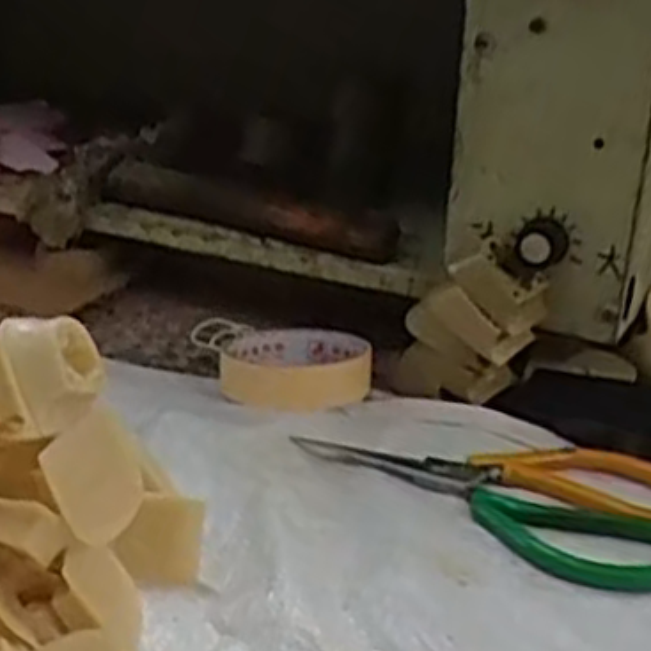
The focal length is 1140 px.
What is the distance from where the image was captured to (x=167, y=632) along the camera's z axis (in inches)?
17.42

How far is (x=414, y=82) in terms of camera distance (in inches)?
30.84

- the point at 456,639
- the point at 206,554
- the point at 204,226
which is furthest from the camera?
the point at 204,226

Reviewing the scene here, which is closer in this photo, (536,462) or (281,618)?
(281,618)

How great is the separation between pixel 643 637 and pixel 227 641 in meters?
0.165

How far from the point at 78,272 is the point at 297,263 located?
169 mm

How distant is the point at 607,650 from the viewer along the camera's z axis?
45.2 centimetres

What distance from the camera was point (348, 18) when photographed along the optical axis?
2.517ft

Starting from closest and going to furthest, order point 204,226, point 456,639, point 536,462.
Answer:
point 456,639 → point 536,462 → point 204,226

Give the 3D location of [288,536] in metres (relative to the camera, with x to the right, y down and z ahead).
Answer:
(-0.016, 0.092, 0.490)

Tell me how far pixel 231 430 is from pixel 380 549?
0.122 m

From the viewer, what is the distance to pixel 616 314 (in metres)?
0.627

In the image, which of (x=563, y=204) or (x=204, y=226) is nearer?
(x=563, y=204)

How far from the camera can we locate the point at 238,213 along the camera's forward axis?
72.8 cm

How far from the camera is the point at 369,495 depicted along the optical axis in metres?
0.541

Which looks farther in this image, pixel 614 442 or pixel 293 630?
pixel 614 442

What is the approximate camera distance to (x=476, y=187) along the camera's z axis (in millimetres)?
644

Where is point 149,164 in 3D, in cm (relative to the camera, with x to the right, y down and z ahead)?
(-11.7, -10.6, 75.3)

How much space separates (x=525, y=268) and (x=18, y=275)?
0.356 meters

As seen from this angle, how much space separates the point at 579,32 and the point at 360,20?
21.8cm

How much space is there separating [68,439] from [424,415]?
0.809ft

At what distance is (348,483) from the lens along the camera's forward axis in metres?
0.549

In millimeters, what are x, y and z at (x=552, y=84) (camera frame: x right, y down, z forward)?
(114, -121, 599)
